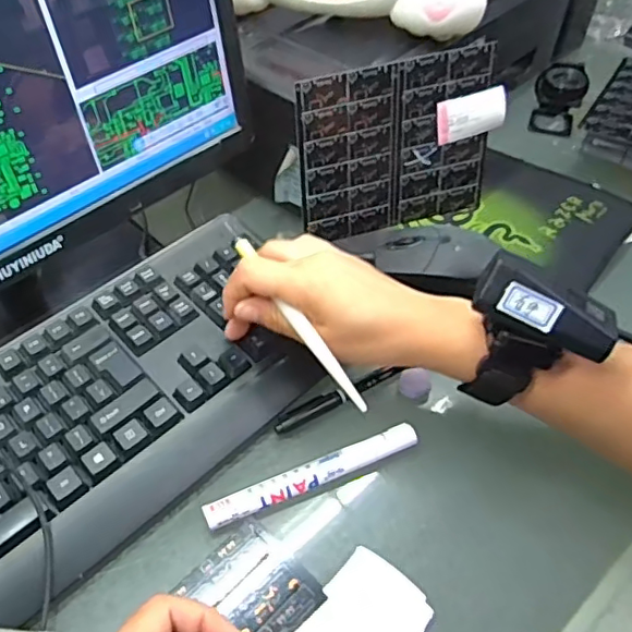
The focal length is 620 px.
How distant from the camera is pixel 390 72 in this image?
482 mm

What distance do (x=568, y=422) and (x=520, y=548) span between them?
0.262 feet

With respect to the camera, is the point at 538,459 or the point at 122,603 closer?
the point at 122,603

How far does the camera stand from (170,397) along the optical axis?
403 mm

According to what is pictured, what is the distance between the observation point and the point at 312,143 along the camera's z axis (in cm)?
48.9

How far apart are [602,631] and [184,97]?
0.433 meters

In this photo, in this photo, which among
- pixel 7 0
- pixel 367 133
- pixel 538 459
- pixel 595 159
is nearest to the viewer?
pixel 7 0

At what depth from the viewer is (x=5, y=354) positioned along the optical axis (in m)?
0.398

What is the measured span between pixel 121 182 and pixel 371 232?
22.7cm

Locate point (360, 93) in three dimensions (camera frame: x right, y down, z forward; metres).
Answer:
(0.032, -0.174, 0.483)

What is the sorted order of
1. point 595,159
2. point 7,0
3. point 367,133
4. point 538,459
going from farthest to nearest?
1. point 595,159
2. point 367,133
3. point 538,459
4. point 7,0

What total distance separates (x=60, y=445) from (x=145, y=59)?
0.895 ft

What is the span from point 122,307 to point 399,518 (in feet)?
0.771

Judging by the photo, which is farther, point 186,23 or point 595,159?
point 595,159

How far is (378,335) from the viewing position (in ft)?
1.228

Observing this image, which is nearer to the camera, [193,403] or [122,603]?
[122,603]

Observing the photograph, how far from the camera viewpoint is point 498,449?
0.427 m

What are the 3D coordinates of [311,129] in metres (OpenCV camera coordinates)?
(-0.006, -0.147, 0.482)

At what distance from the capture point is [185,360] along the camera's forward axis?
1.380 ft

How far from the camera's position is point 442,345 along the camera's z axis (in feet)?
1.228

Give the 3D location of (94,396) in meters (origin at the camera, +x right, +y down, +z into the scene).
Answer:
(-0.148, 0.053, 0.393)

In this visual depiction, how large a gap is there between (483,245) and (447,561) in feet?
0.800

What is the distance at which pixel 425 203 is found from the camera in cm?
56.8
